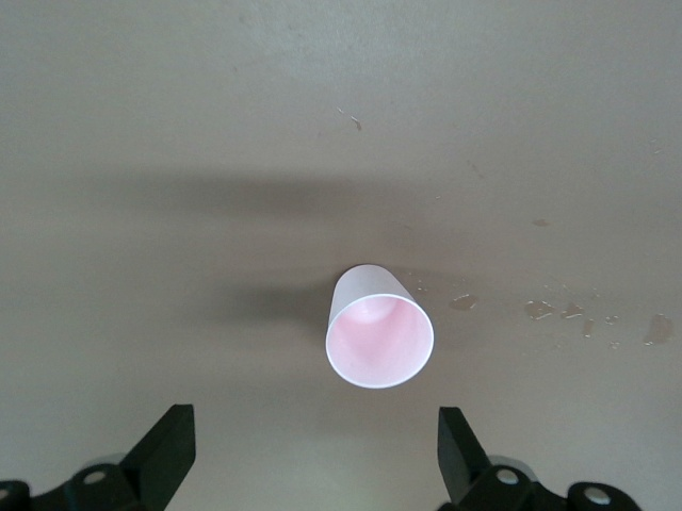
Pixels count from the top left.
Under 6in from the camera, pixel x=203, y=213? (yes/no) No
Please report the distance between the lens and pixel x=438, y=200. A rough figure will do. Around 14in.
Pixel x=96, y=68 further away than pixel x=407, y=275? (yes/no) No
